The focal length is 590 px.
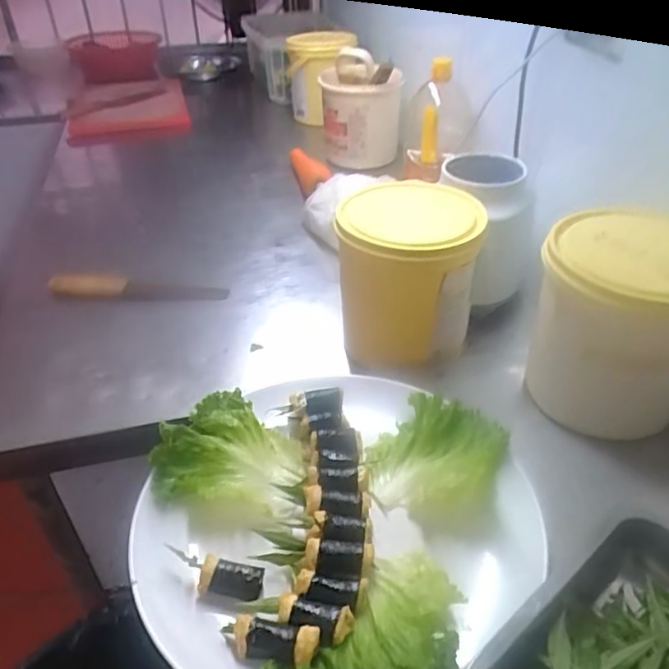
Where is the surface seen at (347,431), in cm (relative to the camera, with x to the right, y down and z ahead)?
(1.3, 9.8, 60.0)

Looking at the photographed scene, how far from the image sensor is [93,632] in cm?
86.2

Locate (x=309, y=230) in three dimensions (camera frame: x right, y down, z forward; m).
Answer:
(-0.045, -0.186, 1.063)

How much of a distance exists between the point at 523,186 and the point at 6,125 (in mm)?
1347

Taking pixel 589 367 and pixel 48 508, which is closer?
pixel 589 367

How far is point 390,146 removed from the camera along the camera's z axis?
128.7 centimetres

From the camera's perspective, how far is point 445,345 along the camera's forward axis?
0.747 meters

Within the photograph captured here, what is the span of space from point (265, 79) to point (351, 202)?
124.5 centimetres

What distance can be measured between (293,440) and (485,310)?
0.380 metres

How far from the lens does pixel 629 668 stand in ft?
1.288

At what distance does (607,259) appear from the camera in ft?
1.811

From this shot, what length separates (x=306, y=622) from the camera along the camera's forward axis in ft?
1.445

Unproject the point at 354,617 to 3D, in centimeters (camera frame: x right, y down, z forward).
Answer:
(1.6, 21.9, 46.1)

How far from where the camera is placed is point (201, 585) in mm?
476

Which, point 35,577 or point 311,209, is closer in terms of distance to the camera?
point 311,209

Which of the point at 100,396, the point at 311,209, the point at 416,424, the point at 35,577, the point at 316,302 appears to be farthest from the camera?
the point at 35,577

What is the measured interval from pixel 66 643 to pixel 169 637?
1.746ft

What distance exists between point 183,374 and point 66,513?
0.770 ft

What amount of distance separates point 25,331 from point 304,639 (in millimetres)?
638

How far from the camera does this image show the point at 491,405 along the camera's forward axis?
757 mm

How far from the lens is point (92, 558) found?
2.770 feet

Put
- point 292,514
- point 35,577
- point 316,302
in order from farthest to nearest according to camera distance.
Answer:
point 35,577 → point 316,302 → point 292,514

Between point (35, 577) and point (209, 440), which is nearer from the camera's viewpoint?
point (209, 440)
